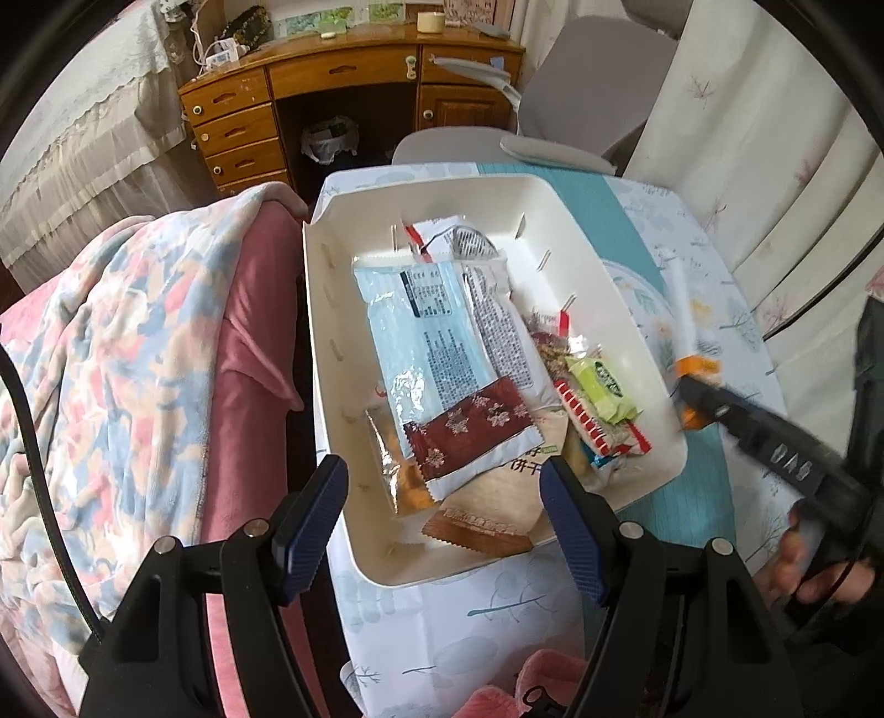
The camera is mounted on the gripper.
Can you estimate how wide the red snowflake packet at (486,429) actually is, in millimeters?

Looks like 46 millimeters.

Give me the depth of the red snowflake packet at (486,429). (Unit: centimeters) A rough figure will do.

About 21 centimeters.

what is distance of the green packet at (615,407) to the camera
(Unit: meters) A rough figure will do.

0.23 meters, roughly.

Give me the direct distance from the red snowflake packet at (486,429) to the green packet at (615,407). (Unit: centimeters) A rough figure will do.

Best guess: 11 centimeters.

